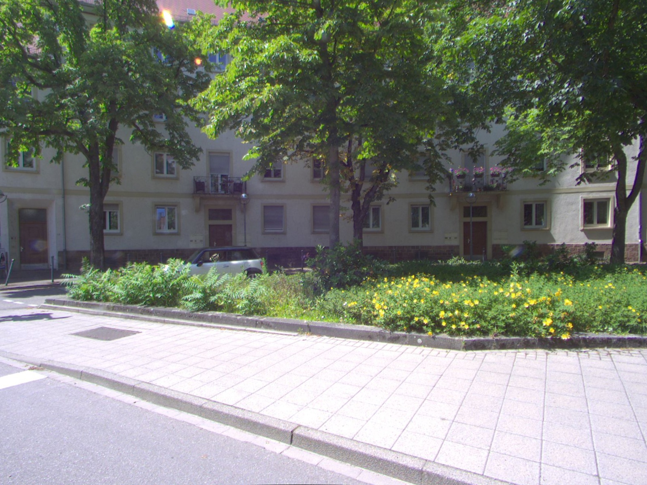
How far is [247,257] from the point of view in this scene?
12.9 meters

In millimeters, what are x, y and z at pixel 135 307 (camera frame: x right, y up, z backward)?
(-3916, -1300, -8013)

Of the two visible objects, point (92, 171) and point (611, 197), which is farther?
point (611, 197)

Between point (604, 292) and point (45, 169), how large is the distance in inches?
903

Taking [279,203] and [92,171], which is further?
[279,203]

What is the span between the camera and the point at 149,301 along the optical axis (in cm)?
824

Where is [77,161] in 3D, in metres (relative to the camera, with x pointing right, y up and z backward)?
(-12.86, 4.06, -20.08)

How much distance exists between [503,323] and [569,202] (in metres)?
21.8

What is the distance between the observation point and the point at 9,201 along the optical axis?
18.6 m

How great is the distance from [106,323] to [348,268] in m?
4.87

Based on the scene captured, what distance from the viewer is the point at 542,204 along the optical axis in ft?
78.0

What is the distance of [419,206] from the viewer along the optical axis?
24.8m

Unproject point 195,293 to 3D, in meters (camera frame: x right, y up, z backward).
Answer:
(-2.56, -0.98, -7.77)

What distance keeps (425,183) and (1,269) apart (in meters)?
22.2

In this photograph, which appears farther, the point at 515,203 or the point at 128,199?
the point at 515,203

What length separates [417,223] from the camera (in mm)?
25309

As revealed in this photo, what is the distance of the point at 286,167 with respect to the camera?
24.0 m

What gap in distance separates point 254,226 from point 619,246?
18459 mm

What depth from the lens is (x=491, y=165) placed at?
24199mm

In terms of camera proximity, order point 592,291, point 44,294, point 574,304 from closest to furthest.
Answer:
point 574,304, point 592,291, point 44,294

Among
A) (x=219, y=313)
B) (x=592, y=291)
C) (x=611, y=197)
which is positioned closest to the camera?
(x=592, y=291)

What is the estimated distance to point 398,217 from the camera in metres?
24.7

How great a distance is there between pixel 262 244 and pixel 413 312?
18.9 metres
